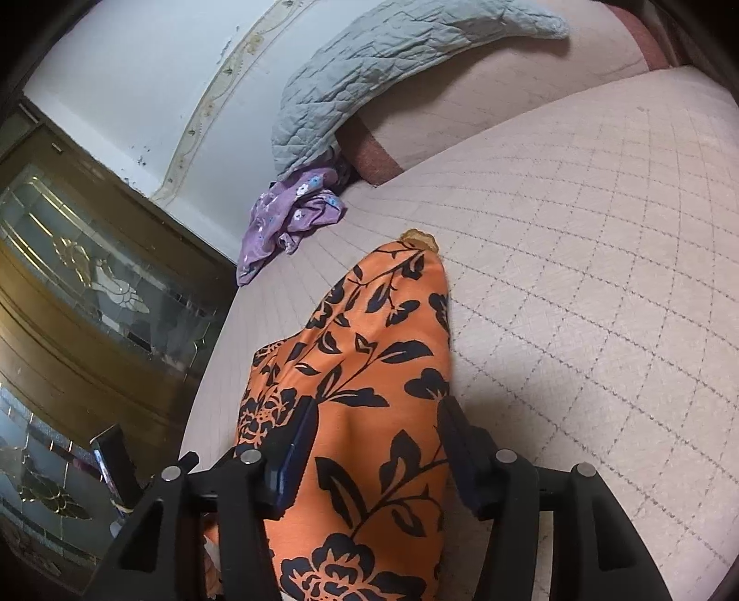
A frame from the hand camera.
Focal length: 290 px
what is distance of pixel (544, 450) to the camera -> around 0.122 meters
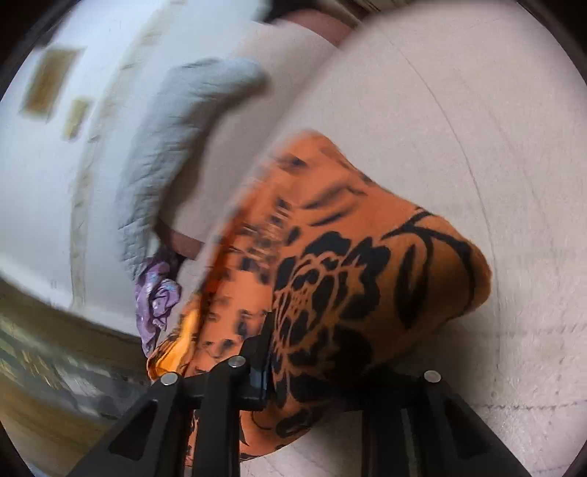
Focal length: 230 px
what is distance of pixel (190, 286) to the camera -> around 0.487 meters
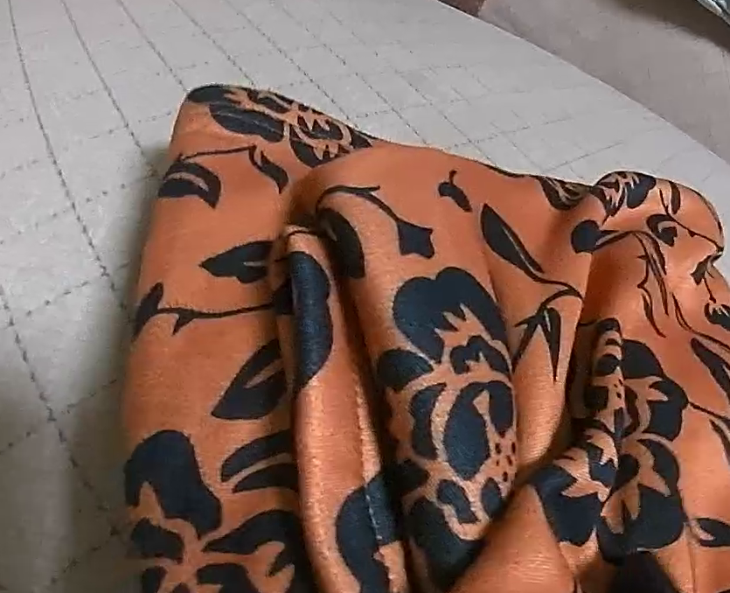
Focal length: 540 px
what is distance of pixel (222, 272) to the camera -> around 0.116 meters
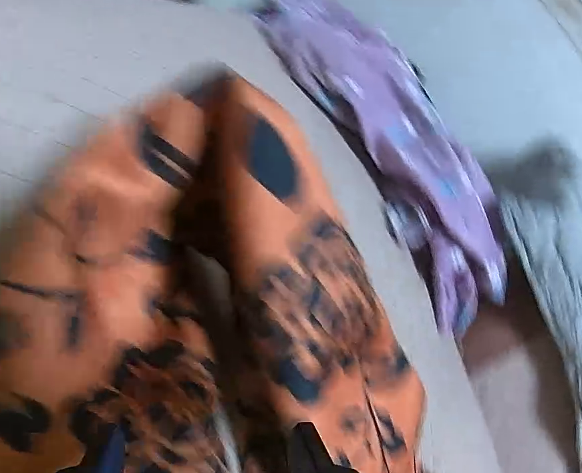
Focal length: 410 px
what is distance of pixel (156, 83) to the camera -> around 0.299 meters
